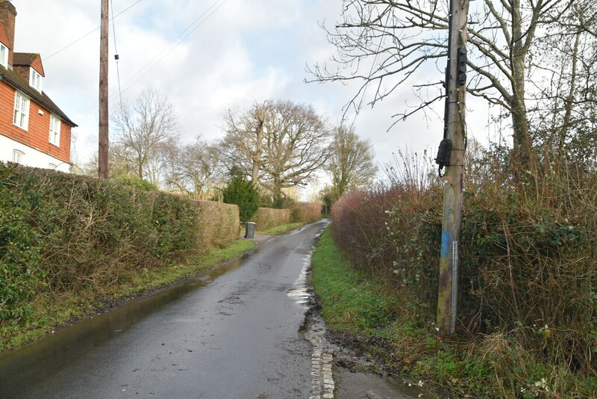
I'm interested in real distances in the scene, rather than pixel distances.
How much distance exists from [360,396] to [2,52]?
82.9 feet

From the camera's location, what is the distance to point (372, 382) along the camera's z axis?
4.63m

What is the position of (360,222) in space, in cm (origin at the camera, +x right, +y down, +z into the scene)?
(195, 71, 1253)

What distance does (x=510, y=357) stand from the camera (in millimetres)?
4059

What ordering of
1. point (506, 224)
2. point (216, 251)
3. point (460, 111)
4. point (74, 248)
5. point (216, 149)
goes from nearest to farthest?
point (506, 224)
point (460, 111)
point (74, 248)
point (216, 251)
point (216, 149)

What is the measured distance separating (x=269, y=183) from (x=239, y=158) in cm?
406

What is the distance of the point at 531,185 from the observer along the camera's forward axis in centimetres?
472

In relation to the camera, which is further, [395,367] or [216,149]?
[216,149]

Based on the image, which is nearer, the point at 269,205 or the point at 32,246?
the point at 32,246

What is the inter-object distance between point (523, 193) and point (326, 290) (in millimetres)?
6402

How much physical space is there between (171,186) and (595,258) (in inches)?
1607

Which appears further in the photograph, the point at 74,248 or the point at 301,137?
the point at 301,137

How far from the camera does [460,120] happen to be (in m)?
5.56

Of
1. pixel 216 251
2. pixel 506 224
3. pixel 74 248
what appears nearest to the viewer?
pixel 506 224

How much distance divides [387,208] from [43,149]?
22.6 m

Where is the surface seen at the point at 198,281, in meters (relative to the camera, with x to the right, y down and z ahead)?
(-2.86, 2.35, 11.51)

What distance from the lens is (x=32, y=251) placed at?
5.91m

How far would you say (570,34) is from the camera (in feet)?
26.8

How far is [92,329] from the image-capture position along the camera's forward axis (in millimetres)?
6266

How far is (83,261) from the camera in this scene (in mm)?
7547

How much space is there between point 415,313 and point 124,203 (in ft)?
22.7

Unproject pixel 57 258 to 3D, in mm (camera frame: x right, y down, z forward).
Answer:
(-4205, 1033, 6984)

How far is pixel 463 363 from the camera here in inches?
179
